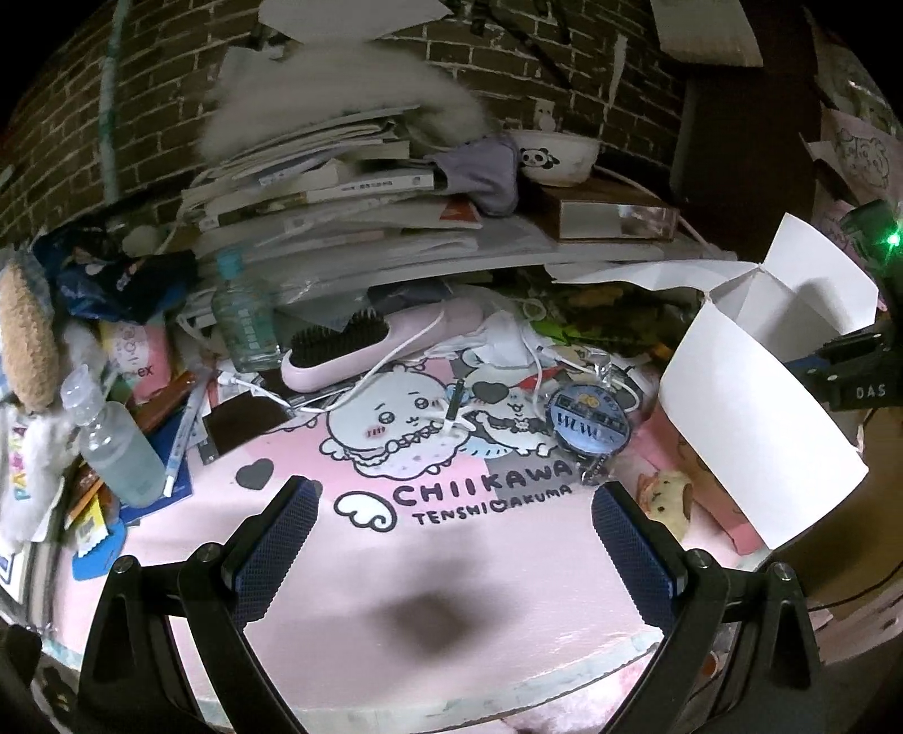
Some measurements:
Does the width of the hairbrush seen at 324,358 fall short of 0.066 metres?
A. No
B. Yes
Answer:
B
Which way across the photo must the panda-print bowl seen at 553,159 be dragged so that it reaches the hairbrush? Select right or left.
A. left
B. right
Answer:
A
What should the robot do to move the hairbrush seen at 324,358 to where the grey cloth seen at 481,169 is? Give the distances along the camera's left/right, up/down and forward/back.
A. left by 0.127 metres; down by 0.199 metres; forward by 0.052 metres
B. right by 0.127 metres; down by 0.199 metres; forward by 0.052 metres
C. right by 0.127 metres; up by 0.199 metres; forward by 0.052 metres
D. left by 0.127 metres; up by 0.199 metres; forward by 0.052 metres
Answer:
C
